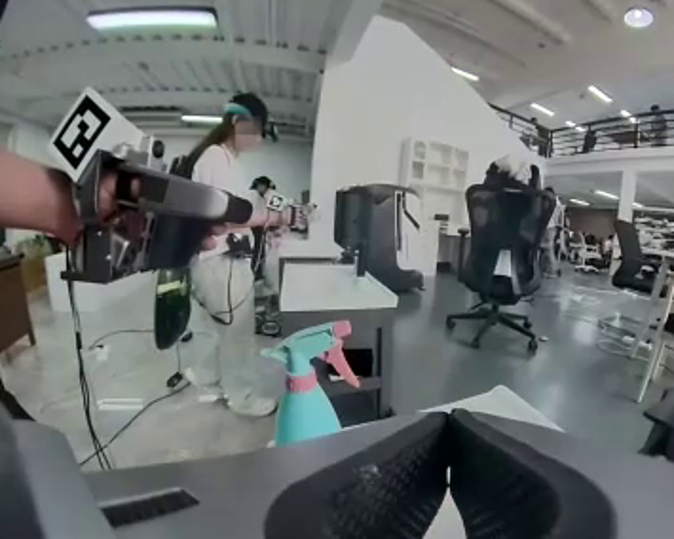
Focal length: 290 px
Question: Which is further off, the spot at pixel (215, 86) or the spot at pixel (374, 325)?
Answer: Probably the spot at pixel (215, 86).

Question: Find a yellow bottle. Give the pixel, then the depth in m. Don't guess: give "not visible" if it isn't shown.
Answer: not visible

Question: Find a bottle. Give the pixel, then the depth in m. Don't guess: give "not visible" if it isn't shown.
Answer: (310, 388), 0.3 metres

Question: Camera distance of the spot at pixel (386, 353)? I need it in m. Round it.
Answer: I'd say 1.1 metres.

